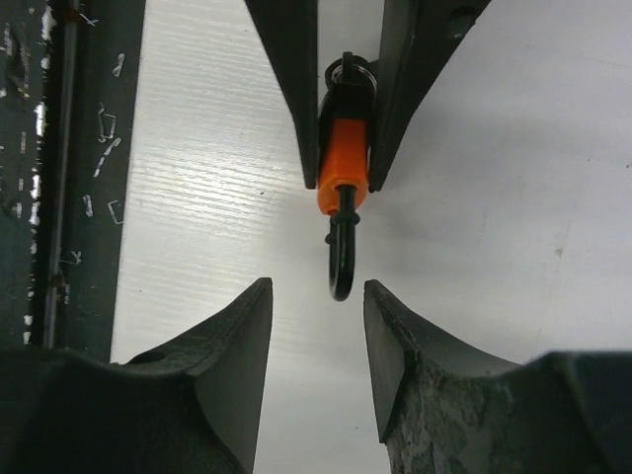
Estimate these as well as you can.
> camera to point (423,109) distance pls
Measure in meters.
Approximately 0.199 meters.
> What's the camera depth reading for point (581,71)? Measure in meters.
Approximately 0.197 meters.
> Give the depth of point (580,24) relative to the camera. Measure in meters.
Approximately 0.193 meters.
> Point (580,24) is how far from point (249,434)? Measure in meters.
Approximately 0.239 meters.
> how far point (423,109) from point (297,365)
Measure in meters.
Approximately 0.155 meters.
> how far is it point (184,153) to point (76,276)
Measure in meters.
Approximately 0.103 meters.
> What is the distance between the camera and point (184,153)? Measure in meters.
Approximately 0.202 meters.
